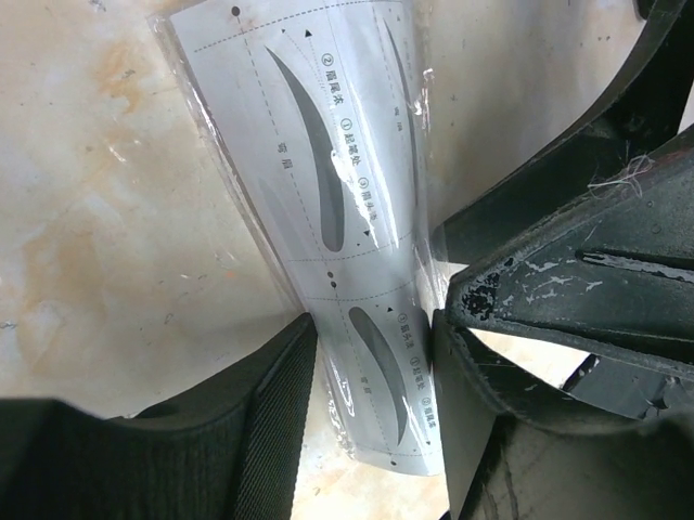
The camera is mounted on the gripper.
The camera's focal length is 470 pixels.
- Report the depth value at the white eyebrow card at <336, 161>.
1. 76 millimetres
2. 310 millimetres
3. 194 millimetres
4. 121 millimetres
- 4. 121 millimetres
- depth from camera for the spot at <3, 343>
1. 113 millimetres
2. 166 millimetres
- 1. 113 millimetres
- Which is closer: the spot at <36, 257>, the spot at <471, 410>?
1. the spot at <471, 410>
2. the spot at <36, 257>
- 1. the spot at <471, 410>
